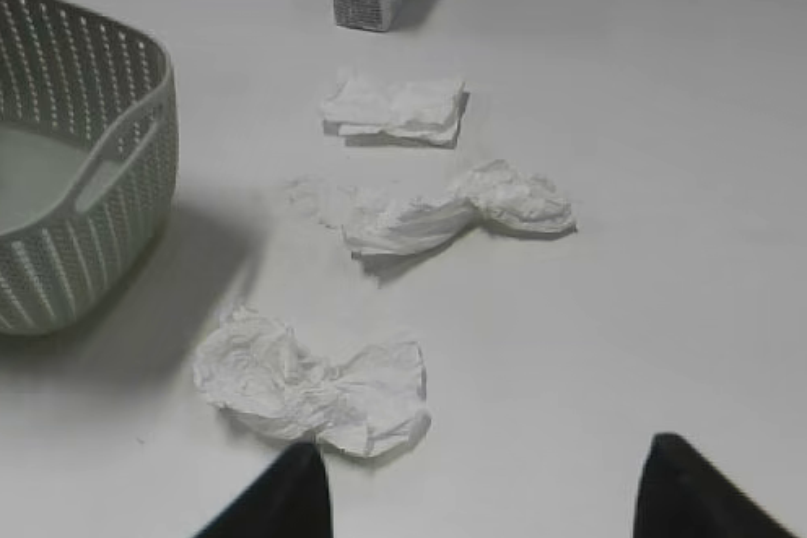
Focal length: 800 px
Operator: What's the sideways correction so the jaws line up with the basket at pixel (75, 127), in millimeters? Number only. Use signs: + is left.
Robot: +230
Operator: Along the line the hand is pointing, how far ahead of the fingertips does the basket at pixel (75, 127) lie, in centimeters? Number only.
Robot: 37.8
